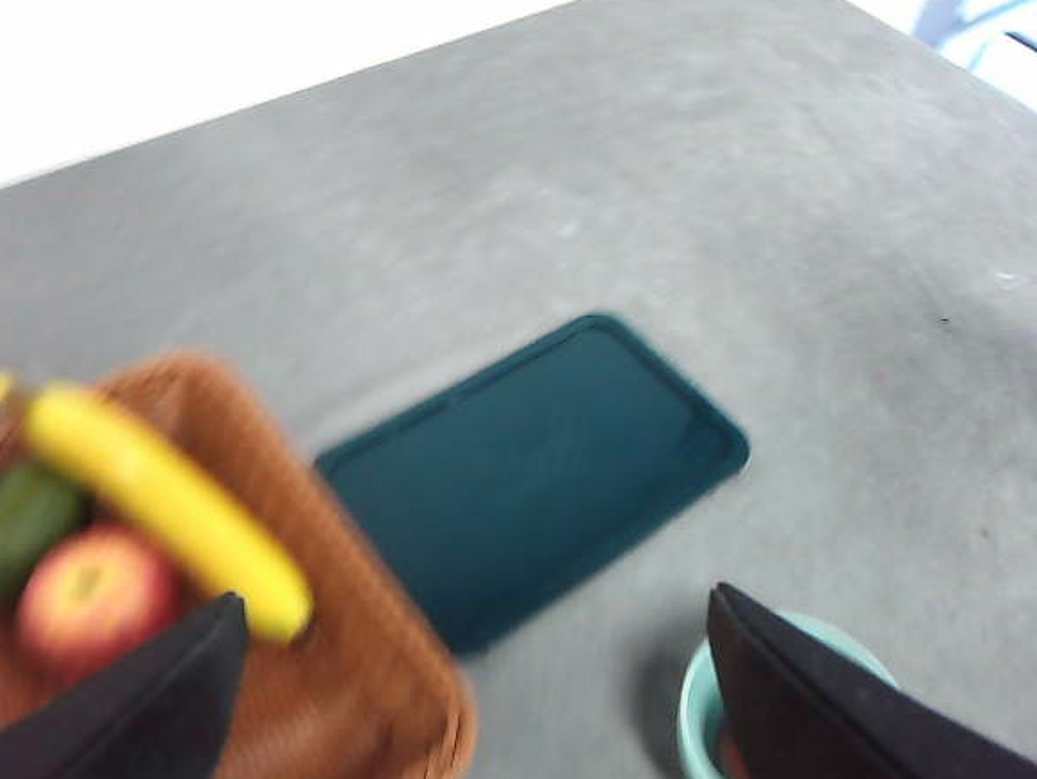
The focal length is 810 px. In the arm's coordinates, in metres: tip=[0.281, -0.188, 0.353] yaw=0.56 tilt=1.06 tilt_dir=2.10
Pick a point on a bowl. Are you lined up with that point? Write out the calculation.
Bowl: at (702, 738)
Spot straight below the gripper: below the image
Error right in the image ≈ 0.131 m
Error up in the image ≈ 0.090 m
Image right, in the arm's axes = (cos(yaw), sin(yaw)) = (cos(0.56), sin(0.56)) = (0.847, 0.531)
Image up, in the arm's axes = (-sin(yaw), cos(yaw)) = (-0.531, 0.847)
Move = error right × image right + error up × image up = 0.131 × (0.847, 0.531) + 0.090 × (-0.531, 0.847) = (0.063, 0.146) m
Goal = tip + move = (0.281, -0.188) + (0.063, 0.146) = (0.344, -0.042) m
Distance to move = √(0.063² + 0.146²) = 0.159 m
Lined up (within 0.02 m)? 0.159 ≥ 0.02, so no
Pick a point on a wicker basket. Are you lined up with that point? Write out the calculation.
Wicker basket: at (380, 692)
Spot straight below the gripper: below the image
Error right in the image ≈ -0.039 m
Error up in the image ≈ 0.104 m
Image right, in the arm's axes = (cos(yaw), sin(yaw)) = (cos(0.56), sin(0.56)) = (0.847, 0.531)
Image up, in the arm's axes = (-sin(yaw), cos(yaw)) = (-0.531, 0.847)
Move = error right × image right + error up × image up = -0.039 × (0.847, 0.531) + 0.104 × (-0.531, 0.847) = (-0.088, 0.067) m
Goal = tip + move = (0.281, -0.188) + (-0.088, 0.067) = (0.193, -0.121) m
Distance to move = √((-0.088)² + 0.067²) = 0.111 m
Lined up (within 0.02 m)? 0.111 ≥ 0.02, so no
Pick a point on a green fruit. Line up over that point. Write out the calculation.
Green fruit: at (15, 528)
Spot straight below the gripper: below the image
Error right in the image ≈ -0.222 m
Error up in the image ≈ 0.164 m
Image right, in the arm's axes = (cos(yaw), sin(yaw)) = (cos(0.56), sin(0.56)) = (0.847, 0.531)
Image up, in the arm's axes = (-sin(yaw), cos(yaw)) = (-0.531, 0.847)
Move = error right × image right + error up × image up = -0.222 × (0.847, 0.531) + 0.164 × (-0.531, 0.847) = (-0.275, 0.021) m
Goal = tip + move = (0.281, -0.188) + (-0.275, 0.021) = (0.006, -0.167) m
Distance to move = √((-0.275)² + 0.021²) = 0.276 m
Lined up to begin with (within 0.02 m)? 0.276 ≥ 0.02, so no
